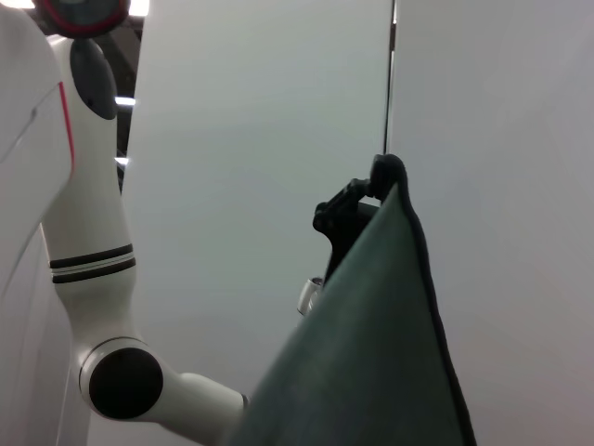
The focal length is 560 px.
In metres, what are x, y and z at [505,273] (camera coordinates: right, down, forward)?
(0.273, 0.066, 0.763)

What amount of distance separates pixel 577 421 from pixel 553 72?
0.48 metres

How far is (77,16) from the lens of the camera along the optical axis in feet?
0.98

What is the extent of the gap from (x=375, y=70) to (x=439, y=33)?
11.1 cm

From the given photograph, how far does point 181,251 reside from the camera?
76.3cm

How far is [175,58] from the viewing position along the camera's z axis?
32.02 inches

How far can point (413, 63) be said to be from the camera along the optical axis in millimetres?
820

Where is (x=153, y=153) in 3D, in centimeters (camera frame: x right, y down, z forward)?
(-20.9, -9.9, 78.9)

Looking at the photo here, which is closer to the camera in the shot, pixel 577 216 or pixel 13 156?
pixel 13 156

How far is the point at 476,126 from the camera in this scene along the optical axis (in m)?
0.81

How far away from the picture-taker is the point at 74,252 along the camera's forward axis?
42.6 centimetres

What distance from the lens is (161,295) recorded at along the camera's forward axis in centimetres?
75.1

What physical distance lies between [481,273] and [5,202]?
0.61m

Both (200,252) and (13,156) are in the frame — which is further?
(200,252)

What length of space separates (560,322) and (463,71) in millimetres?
375

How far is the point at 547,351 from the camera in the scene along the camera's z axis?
74.4 centimetres
